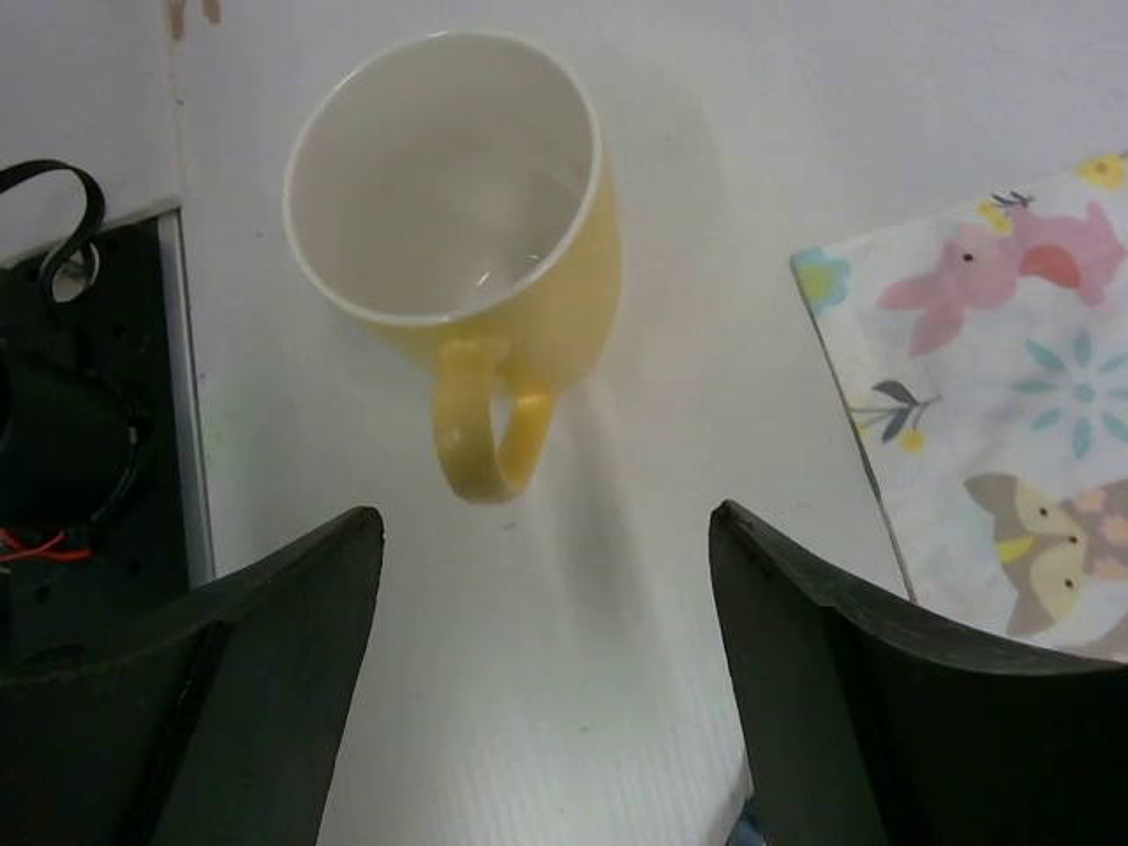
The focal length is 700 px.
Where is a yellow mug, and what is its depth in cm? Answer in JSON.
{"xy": [452, 219], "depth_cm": 22.8}
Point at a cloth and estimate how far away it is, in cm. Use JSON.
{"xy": [973, 325], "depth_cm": 23.0}
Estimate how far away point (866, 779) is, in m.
0.07
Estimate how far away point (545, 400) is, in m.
0.23
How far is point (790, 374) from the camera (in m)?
0.24
